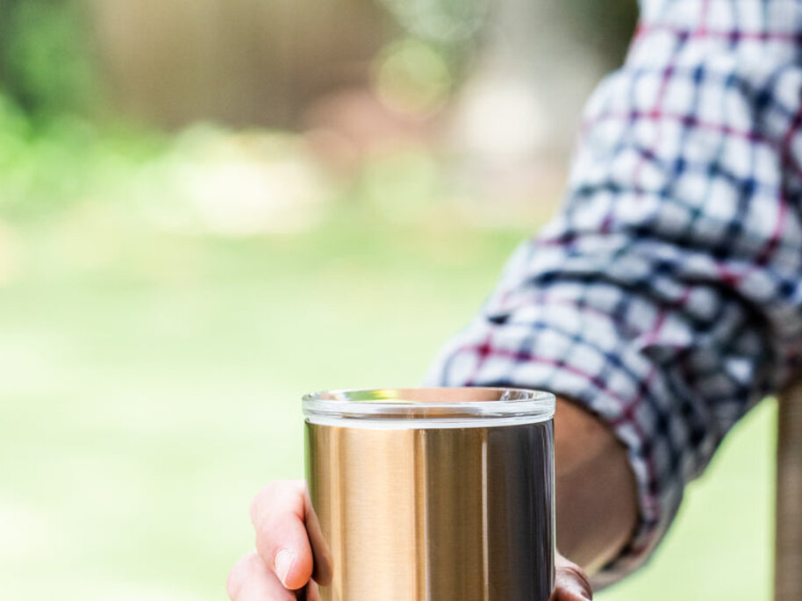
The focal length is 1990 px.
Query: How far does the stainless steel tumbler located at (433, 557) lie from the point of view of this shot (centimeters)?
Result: 64.5 cm
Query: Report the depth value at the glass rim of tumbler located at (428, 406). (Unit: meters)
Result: 0.652 m
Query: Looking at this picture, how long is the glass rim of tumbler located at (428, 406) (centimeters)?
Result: 8.4 cm
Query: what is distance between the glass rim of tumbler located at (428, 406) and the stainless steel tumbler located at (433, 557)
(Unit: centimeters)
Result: 5.0 cm
